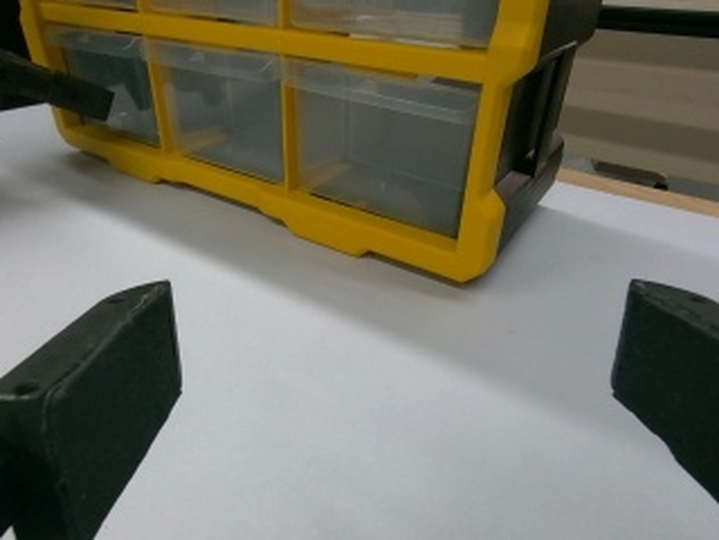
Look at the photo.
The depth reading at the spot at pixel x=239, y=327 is 24 cm.
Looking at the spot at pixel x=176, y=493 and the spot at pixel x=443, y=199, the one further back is the spot at pixel x=443, y=199.
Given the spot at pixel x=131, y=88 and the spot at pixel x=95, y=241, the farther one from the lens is the spot at pixel x=131, y=88.
